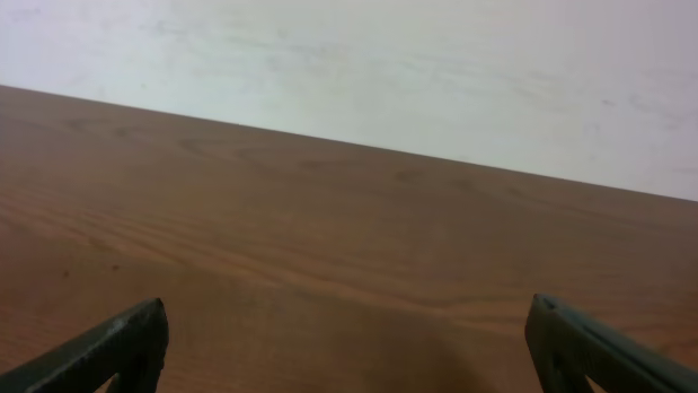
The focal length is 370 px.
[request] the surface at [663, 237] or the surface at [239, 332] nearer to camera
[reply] the surface at [239, 332]
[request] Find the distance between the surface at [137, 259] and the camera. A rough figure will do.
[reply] 33 cm
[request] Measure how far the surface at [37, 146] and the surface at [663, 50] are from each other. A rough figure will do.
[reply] 84 cm
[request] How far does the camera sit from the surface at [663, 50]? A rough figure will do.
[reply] 47 cm
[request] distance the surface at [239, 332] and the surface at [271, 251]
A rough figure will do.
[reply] 10 cm
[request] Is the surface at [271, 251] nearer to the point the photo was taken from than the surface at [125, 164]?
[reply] yes
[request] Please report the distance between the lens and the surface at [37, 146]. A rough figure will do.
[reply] 49 cm
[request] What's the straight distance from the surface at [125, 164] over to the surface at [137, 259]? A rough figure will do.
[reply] 20 cm
